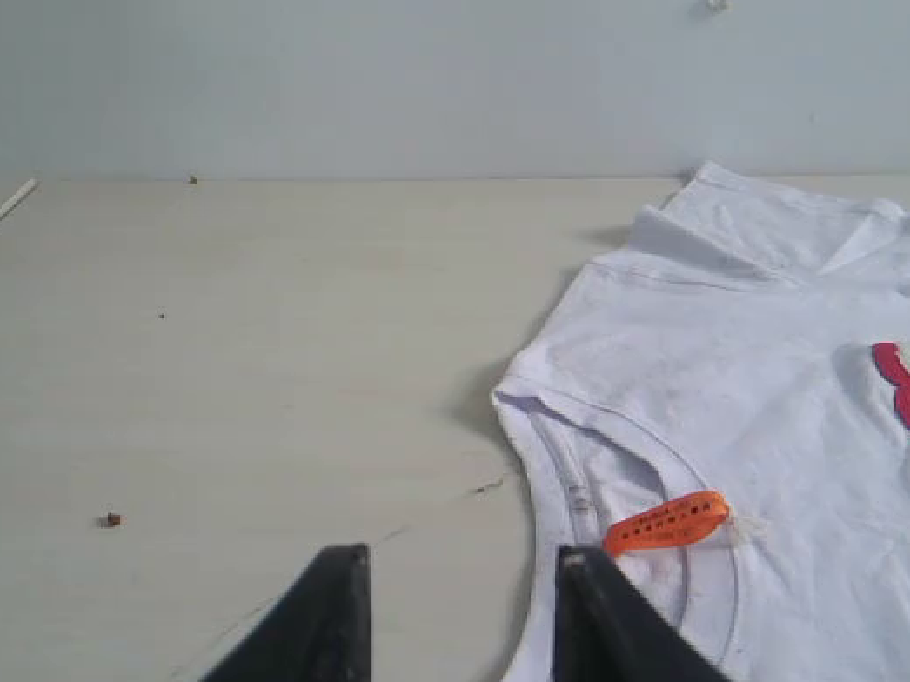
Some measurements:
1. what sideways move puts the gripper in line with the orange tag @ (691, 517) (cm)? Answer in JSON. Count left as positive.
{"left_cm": -9}
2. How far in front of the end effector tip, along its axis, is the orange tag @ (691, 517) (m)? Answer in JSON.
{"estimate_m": 0.19}
